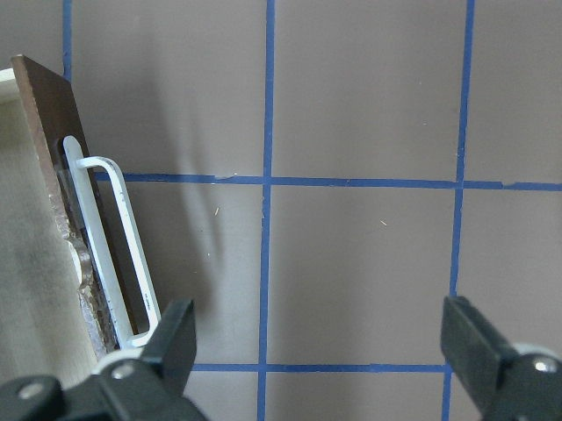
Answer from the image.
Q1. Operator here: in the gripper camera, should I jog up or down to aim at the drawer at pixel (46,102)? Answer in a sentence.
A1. Shift up, then it points at the drawer at pixel (46,102).

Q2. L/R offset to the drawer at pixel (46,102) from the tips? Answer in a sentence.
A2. It's 207mm to the left.

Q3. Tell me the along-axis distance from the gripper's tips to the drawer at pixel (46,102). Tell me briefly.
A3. 184mm ahead.

